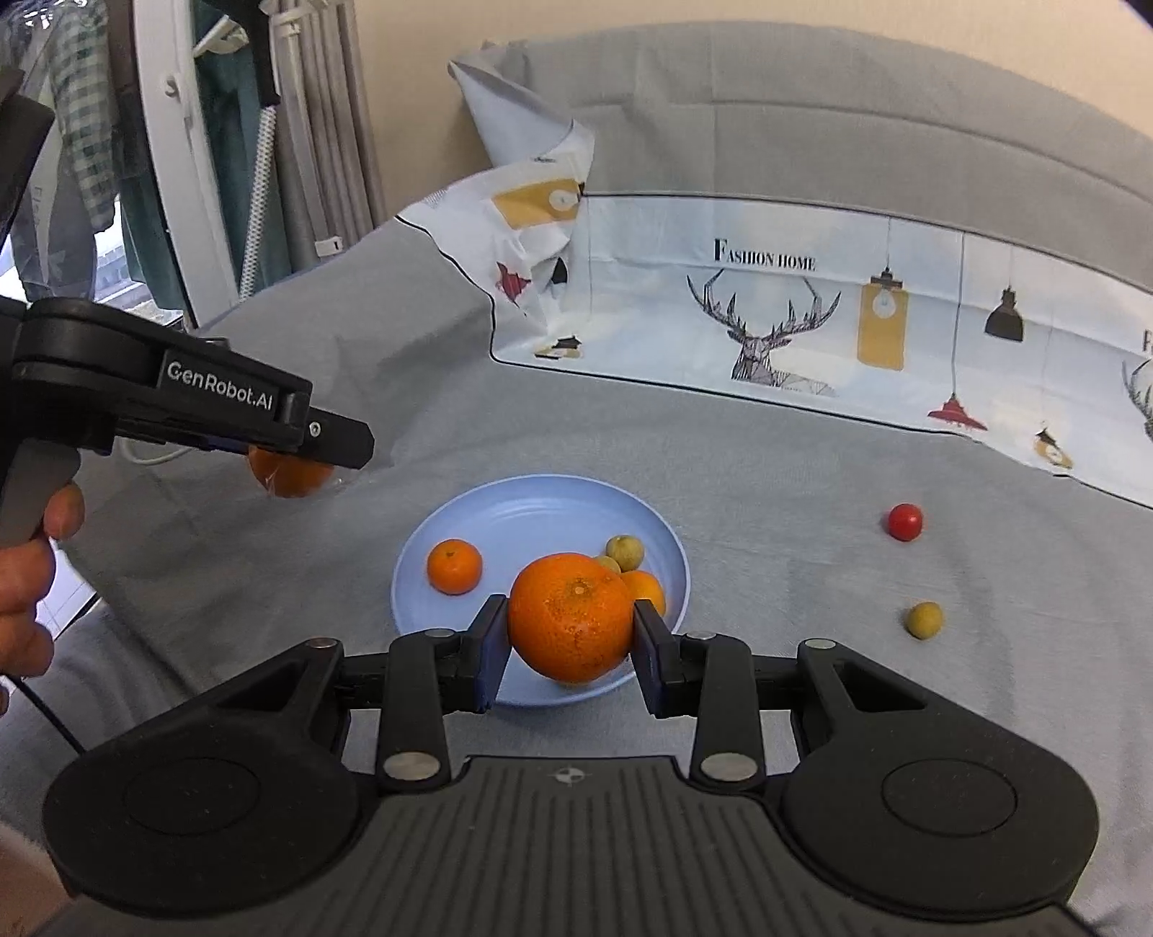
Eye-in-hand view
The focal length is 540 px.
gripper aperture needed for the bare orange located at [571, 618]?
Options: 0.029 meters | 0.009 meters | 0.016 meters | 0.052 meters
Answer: 0.029 meters
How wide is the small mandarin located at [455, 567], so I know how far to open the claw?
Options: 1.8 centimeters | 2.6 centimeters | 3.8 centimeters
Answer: 3.8 centimeters
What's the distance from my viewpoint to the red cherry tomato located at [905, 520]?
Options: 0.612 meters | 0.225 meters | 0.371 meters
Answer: 0.371 meters
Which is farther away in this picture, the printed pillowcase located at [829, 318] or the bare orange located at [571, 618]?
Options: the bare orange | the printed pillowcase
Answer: the printed pillowcase
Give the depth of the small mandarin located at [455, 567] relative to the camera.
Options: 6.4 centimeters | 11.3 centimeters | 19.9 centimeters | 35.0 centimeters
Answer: 35.0 centimeters
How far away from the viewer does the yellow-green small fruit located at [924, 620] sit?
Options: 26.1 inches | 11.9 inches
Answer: 11.9 inches
